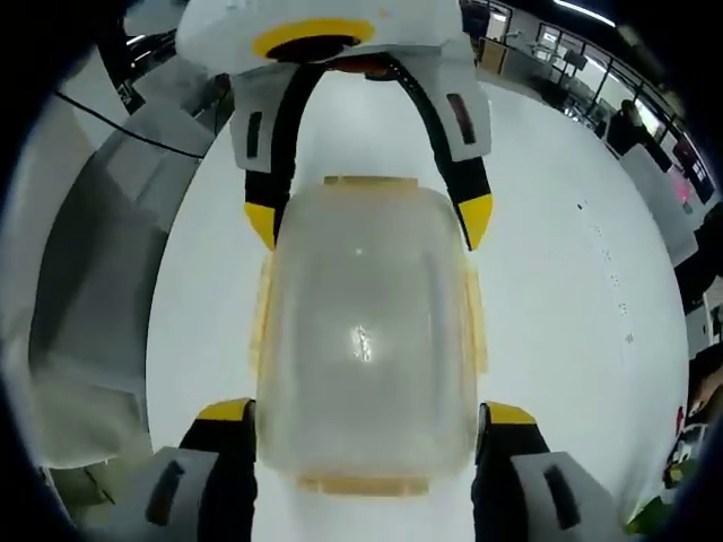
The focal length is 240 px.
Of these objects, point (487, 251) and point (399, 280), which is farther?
point (487, 251)

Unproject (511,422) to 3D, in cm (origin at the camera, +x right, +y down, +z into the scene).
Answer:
(6.1, 5.5, 7.2)

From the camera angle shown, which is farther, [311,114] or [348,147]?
[311,114]

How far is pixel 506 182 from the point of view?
0.818ft

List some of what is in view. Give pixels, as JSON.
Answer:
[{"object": "grey chair", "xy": [90, 281]}]

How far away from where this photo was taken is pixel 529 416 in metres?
0.073

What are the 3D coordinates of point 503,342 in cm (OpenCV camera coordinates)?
(12.3, 4.7, 17.8)

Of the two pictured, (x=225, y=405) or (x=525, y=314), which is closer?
(x=225, y=405)

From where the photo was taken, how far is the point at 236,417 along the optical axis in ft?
0.256

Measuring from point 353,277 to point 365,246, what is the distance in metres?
0.018

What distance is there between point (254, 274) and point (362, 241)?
127 millimetres

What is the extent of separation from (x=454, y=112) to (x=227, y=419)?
160mm

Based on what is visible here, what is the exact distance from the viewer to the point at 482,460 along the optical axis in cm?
6.3

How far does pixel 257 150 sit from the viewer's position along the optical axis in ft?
0.329

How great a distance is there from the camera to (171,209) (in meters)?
0.259

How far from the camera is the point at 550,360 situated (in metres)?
0.168

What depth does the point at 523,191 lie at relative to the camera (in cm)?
24.5

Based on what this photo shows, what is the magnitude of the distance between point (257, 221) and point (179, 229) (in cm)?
20.0
